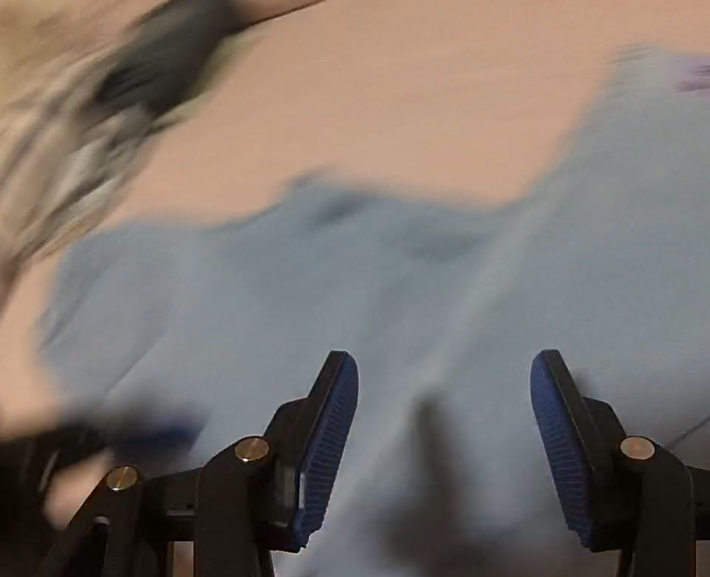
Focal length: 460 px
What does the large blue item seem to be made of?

Soft fabric

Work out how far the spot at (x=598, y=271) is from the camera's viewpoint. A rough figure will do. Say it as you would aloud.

sixteen centimetres

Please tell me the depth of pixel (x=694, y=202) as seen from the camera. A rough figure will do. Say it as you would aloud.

fifteen centimetres

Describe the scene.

A light blue piece of cloth, possibly a garment, is spread over a pinkish-beige surface. Two black gripper jaws with ridged blue pads are open in front of it, and part of another dark device shows at the lower left. The picture is blurry, with an unclear mix of pale and dark items at the upper left.

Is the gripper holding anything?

No, its jaws are open and nothing appears to be held between them.

